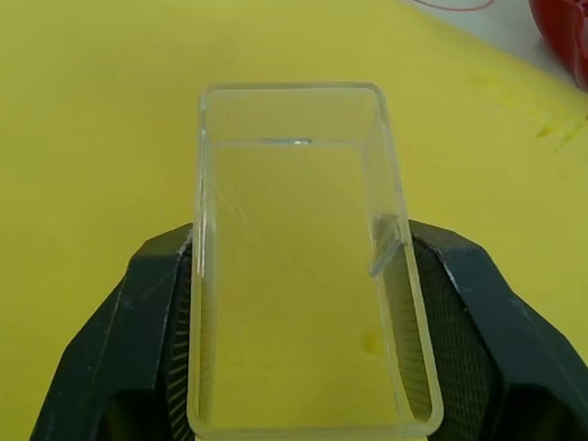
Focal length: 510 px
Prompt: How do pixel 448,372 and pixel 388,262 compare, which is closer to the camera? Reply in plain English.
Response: Pretty sure it's pixel 448,372.

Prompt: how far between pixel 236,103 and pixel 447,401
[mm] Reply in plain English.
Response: Looks like 71 millimeters.

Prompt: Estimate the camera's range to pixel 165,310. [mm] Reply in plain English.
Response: About 67 millimeters.

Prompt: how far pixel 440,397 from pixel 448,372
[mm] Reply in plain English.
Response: Around 4 millimeters.

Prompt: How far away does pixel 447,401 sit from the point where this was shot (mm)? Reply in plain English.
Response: It's about 74 millimeters away.

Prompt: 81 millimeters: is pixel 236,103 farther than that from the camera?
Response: yes

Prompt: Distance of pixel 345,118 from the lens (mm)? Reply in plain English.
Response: Around 116 millimeters.

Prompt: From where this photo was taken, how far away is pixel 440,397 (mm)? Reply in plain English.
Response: It's 74 millimeters away.

